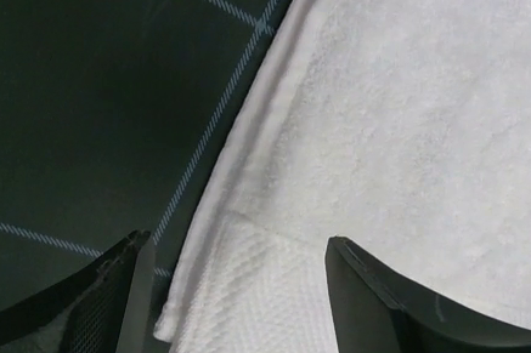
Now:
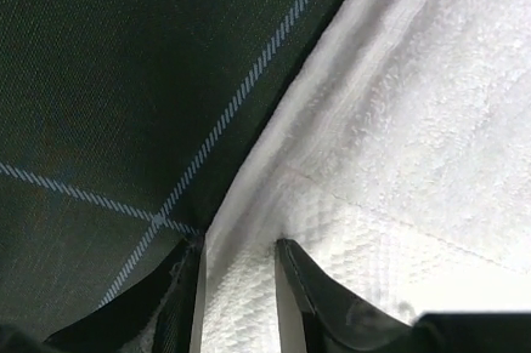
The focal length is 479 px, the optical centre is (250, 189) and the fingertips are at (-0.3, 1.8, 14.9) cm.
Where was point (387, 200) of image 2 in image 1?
[304, 230]
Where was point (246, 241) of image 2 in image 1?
[205, 271]
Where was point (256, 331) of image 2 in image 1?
[225, 351]
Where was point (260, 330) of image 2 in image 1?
[227, 349]
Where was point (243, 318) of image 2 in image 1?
[212, 340]
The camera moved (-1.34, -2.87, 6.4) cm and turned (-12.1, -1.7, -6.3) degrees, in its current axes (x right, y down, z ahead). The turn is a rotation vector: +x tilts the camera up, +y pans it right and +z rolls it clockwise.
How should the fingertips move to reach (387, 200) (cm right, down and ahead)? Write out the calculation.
Match in image 1: (304, 230)
Lens distortion: small
Without the rotation = (304, 230) rotated by (12.1, 1.7, 6.3) degrees = (319, 135)
Shift in x = 319 - 387 = -68 px
Pixels from centre = 319 - 250 = 69 px
Depth = (focal length * move right - pixels from centre * move ahead) / shift = (479 * (-1.34) - 69 * 6.4) / (-68) = (-641.86 - 441.6) / (-68) = -1083.46 / (-68) = 15.9 cm
Right of the camera = (x - centre x) * depth / focal length = (387 - 250) * 15.9 / 479 = 4.5 cm
Down from the camera = (y - centre y) * depth / focal length = (200 - 189) * 15.9 / 479 = 0.4 cm
From the fingertips = (right, down, depth) - fingertips = (4.5, 0.4, 15.9) - (-0.3, 1.8, 14.9) = (4.8, -1.4, 1.0) cm
Between the fingers? no
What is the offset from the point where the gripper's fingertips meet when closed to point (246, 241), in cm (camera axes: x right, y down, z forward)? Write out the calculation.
Match in image 1: (205, 271)
Lens distortion: small
Without the rotation = (205, 271) rotated by (12.1, 1.7, 6.3) degrees = (217, 165)
Shift in y = 165 - 241 = -76 px
Pixels from centre = 165 - 189 = -24 px
Depth = (focal length * move down - pixels from centre * move ahead) / shift = (479 * (-2.87) - (-24) * 6.4) / (-76) = (-1374.73 - (-153.6)) / (-76) = -1221.13 / (-76) = 16.1 cm
Right of the camera = (x - centre x) * depth / focal length = (246 - 250) * 16.1 / 479 = -0.1 cm
Down from the camera = (y - centre y) * depth / focal length = (241 - 189) * 16.1 / 479 = 1.7 cm
From the fingertips = (right, down, depth) - fingertips = (-0.1, 1.7, 16.1) - (-0.3, 1.8, 14.9) = (0.2, -0.1, 1.2) cm
Between the fingers? maybe
